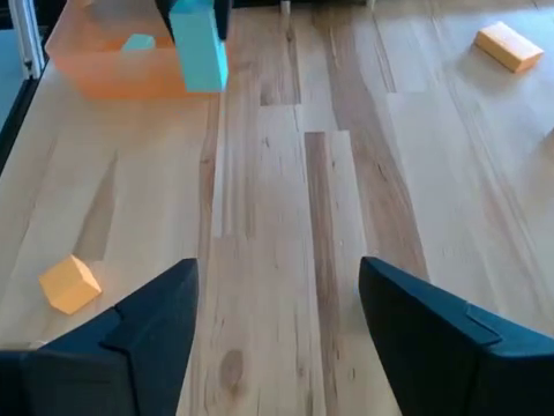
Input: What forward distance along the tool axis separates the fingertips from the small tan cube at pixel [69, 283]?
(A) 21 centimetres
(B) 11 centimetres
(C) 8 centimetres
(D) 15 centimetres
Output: D
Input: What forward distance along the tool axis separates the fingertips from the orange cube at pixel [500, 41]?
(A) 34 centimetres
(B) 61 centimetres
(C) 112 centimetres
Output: A
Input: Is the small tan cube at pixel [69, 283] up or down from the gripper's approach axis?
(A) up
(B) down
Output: B
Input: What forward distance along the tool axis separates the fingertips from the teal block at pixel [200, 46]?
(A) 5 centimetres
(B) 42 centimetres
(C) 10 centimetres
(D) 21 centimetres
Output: D
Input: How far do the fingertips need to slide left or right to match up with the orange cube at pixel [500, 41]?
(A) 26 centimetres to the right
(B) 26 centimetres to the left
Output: A
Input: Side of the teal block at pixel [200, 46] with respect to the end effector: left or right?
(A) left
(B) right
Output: A
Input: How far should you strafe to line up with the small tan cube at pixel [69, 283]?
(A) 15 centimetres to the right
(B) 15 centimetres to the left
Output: B
